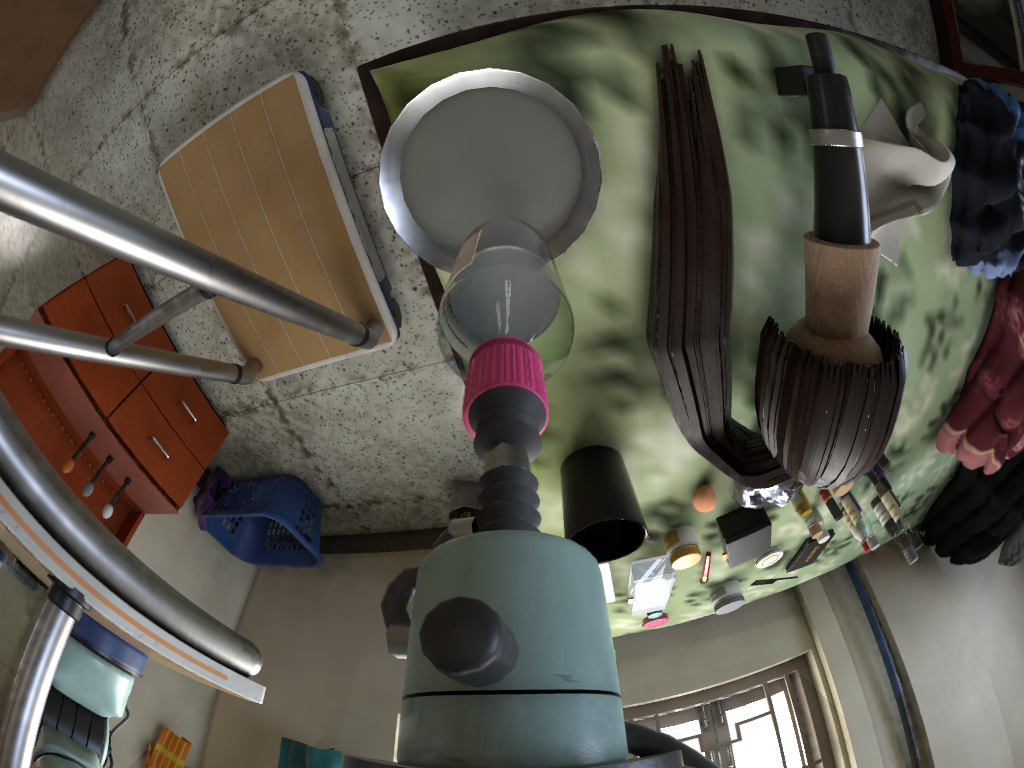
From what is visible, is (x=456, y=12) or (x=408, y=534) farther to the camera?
(x=408, y=534)

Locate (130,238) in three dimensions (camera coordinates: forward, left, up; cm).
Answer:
(26.3, 41.1, 15.7)

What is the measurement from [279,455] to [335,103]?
1.30 m

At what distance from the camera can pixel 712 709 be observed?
2.829 feet

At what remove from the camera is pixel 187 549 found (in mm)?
1227

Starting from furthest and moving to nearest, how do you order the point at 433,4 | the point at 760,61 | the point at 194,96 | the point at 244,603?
the point at 244,603, the point at 194,96, the point at 433,4, the point at 760,61

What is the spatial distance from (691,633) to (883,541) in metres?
0.74

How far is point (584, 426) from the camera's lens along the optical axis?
48.3cm

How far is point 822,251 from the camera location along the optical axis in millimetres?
253

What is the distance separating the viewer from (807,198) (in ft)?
1.01

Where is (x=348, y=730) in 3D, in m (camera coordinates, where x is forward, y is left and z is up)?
(0.935, 0.580, -1.230)

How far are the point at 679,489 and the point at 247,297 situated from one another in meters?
0.71

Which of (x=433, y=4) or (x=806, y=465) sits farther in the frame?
(x=433, y=4)

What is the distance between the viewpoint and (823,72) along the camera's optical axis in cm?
17.9

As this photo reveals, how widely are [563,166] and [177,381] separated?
4.714 feet

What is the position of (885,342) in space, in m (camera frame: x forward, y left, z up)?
(0.282, -0.391, 0.043)

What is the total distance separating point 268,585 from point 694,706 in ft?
6.28

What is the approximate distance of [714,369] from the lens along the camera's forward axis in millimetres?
378

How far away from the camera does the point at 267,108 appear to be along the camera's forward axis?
60.5 cm

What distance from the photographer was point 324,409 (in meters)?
1.27

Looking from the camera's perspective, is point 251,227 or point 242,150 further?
point 251,227

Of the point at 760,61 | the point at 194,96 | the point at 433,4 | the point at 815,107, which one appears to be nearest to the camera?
the point at 815,107

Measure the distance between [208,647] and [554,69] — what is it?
65.1cm
